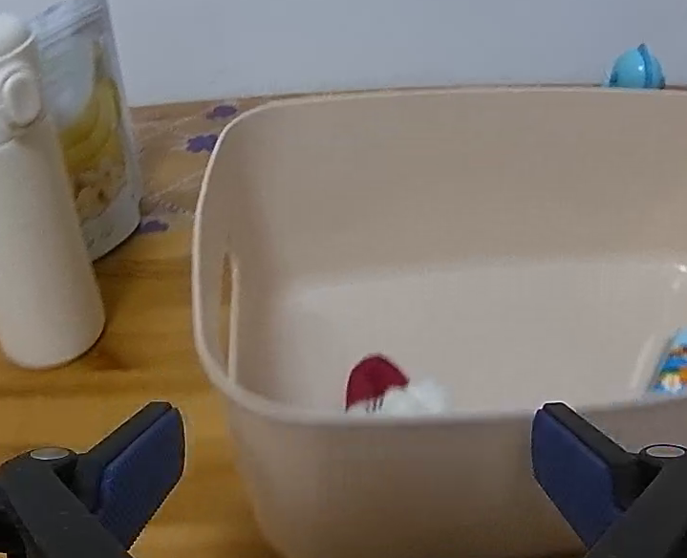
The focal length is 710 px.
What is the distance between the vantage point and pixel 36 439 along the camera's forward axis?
0.328m

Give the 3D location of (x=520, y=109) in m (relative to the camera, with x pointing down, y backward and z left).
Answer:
(-0.087, -0.355, -0.091)

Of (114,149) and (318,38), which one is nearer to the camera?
(114,149)

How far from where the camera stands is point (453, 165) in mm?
370

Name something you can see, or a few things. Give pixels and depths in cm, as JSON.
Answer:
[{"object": "beige plastic bin", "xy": [554, 136], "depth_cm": 36.5}, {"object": "cream flask", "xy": [5, 193], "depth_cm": 29.5}, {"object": "red bow", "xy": [392, 389], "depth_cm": 32.6}, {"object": "banana-chip pouch", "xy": [91, 117], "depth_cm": 40.9}]

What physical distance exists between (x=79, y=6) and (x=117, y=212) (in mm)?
134

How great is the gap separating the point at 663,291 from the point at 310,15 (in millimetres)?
369

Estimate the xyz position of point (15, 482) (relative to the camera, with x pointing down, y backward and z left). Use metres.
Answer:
(0.029, -0.089, 0.046)

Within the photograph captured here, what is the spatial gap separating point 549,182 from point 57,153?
0.258m

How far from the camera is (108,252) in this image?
0.446m

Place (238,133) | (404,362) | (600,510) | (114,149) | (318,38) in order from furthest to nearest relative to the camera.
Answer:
(318,38) → (114,149) → (404,362) → (238,133) → (600,510)

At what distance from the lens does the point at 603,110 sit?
358 millimetres

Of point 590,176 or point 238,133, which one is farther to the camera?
point 590,176

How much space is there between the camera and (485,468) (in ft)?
0.679

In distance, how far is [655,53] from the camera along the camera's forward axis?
631mm

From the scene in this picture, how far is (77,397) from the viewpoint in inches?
13.80

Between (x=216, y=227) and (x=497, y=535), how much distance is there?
162mm

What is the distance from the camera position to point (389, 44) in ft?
1.984
